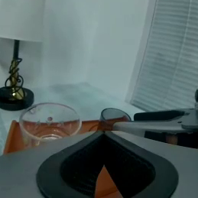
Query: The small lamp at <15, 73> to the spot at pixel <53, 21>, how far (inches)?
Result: 10.3 in
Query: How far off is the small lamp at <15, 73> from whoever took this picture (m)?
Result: 0.307 m
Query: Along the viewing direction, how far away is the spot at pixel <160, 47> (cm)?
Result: 42.7 cm
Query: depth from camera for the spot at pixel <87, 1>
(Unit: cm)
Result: 43.8 cm
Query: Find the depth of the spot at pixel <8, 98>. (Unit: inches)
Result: 12.0 in
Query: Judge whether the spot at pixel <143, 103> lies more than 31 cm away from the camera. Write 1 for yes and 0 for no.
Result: 1
